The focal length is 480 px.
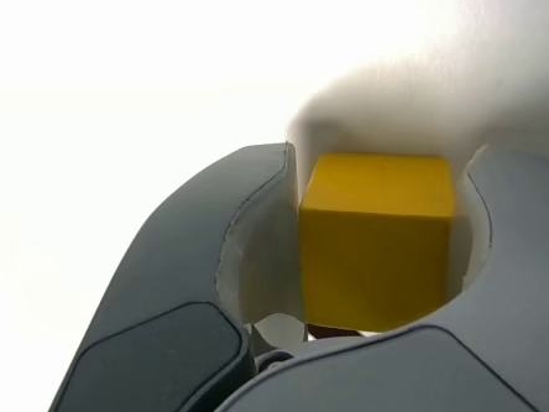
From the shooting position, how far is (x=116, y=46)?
0.16 m

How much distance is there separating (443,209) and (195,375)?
0.08m

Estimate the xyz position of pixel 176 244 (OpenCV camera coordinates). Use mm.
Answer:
(-18, 7, 91)

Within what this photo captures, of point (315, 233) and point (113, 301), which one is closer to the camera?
point (113, 301)

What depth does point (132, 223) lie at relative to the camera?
0.649ft

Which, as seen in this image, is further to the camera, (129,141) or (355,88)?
(129,141)

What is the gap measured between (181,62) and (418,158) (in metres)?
0.08

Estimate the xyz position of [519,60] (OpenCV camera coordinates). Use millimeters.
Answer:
(69, -41, 130)

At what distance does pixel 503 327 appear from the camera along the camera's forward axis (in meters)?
0.06

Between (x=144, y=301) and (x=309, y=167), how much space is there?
94mm

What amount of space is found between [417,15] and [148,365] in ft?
0.37

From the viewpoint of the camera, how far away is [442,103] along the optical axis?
0.14m

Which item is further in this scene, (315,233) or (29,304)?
(29,304)

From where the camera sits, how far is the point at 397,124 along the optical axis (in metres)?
0.15

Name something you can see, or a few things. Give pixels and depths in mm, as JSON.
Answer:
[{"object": "yellow cube", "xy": [375, 243], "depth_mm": 123}]

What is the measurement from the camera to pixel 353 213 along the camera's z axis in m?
0.12

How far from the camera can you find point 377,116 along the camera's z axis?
0.15 metres

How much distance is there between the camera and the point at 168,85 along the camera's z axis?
16.2cm
